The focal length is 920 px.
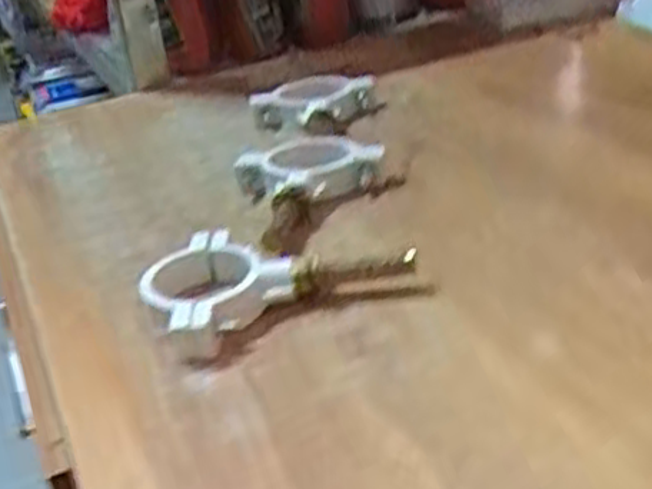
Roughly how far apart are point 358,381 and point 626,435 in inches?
4.20

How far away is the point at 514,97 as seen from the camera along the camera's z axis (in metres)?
0.65

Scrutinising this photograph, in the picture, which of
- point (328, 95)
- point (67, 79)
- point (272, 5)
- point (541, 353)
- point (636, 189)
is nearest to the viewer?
point (541, 353)

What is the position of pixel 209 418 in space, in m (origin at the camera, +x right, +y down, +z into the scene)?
(-0.046, 0.068, 0.358)

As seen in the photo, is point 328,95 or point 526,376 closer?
point 526,376

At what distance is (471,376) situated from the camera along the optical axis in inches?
14.12

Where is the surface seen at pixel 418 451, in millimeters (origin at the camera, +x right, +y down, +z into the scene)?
(33, 75, 330)

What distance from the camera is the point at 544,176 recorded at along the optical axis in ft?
1.71

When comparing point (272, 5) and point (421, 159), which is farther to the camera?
point (272, 5)

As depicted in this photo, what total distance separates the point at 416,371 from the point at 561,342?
0.06 m

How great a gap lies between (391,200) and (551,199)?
87 millimetres

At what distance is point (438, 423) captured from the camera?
0.34m

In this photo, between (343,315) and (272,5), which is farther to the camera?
(272,5)

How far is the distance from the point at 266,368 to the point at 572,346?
12.6cm

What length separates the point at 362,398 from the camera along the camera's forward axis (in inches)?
14.17

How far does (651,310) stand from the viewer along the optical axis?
0.39 metres

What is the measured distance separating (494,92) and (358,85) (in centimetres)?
9.8

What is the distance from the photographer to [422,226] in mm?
472

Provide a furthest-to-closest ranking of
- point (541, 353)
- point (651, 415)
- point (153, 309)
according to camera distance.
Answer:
point (153, 309), point (541, 353), point (651, 415)

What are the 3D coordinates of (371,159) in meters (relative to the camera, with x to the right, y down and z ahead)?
(0.027, -0.050, 0.540)

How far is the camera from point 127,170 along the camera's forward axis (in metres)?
0.60

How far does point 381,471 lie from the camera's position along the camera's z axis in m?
0.32

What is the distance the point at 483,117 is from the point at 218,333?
30.0 cm
